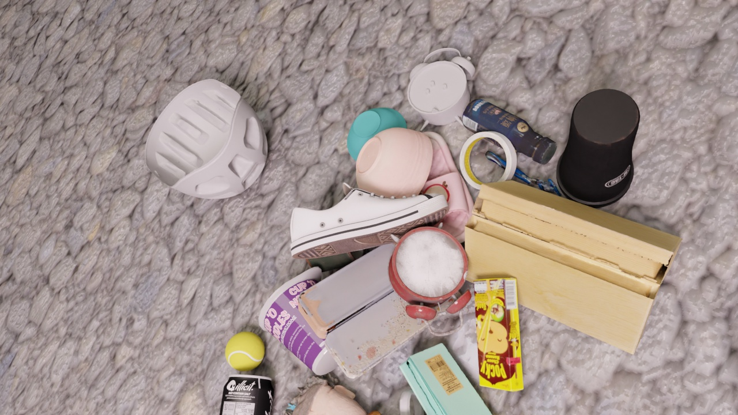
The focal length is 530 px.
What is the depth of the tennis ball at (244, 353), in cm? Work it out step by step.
Opposite edges: (224, 351), (265, 351)
Actual size across the view ≈ 6.8 cm
Size in the image = 265 - 224 = 41 px
Depth = focal length · actual size / size in the image = 530 · 6.8 / 41 = 87.9 cm
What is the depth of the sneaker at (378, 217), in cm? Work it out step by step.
Opposite edges: (289, 233), (445, 198)
Actual size across the view ≈ 24.4 cm
Size in the image = √((445 - 289)² + (233 - 198)²) = 160 px
Depth = focal length · actual size / size in the image = 530 · 24.4 / 160 = 80.8 cm
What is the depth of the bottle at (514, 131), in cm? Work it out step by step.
Opposite edges: (465, 108), (554, 153)
Actual size across the view ≈ 16.1 cm
Size in the image = √((554 - 465)² + (153 - 108)²) = 100 px
Depth = focal length · actual size / size in the image = 530 · 16.1 / 100 = 85.3 cm
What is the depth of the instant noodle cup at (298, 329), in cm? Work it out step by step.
Opposite edges: (304, 271), (321, 375)
Actual size across the view ≈ 16.6 cm
Size in the image = √((321 - 304)² + (375 - 271)²) = 105 px
Depth = focal length · actual size / size in the image = 530 · 16.6 / 105 = 83.8 cm
